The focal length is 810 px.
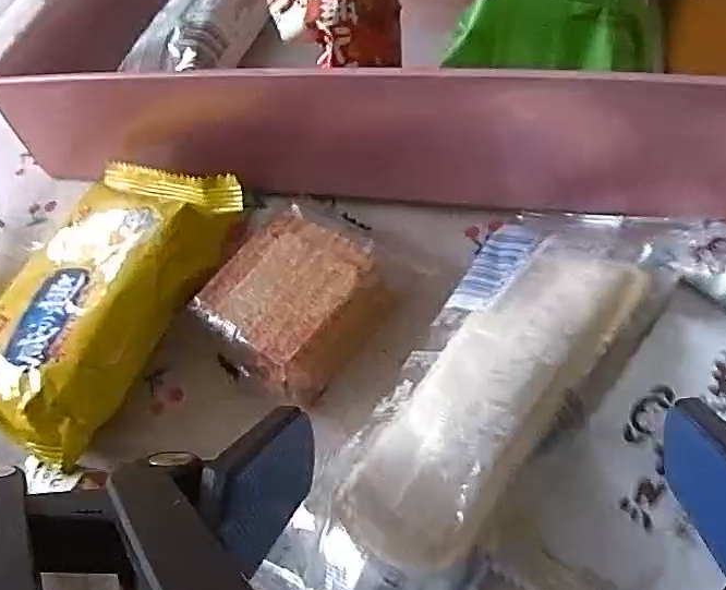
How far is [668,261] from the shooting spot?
185 mm

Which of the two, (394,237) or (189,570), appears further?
(394,237)

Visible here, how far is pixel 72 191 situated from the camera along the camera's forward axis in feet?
0.87

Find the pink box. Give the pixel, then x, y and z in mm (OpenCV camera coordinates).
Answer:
(425,137), at (15, -39, 199)

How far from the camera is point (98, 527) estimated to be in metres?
0.09

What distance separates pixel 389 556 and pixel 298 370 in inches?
2.03

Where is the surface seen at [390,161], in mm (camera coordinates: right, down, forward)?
(7, -35, 211)

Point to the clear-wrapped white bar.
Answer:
(501, 388)

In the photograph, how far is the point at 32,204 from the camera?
26.9cm

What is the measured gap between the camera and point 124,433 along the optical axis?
20.5cm

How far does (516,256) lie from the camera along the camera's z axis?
7.62 inches

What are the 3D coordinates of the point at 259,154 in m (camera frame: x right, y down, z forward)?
(-0.029, -0.039, 0.225)

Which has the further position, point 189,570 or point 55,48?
point 55,48

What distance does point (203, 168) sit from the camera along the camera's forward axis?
0.24m

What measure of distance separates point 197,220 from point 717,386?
0.14 meters

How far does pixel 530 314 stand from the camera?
174 mm

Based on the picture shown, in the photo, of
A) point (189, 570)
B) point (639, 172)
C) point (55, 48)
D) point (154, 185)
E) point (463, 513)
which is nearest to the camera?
point (189, 570)

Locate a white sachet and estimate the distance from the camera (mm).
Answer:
(614,493), 158 mm

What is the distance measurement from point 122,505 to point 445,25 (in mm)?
217

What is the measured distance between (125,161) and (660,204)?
0.16m
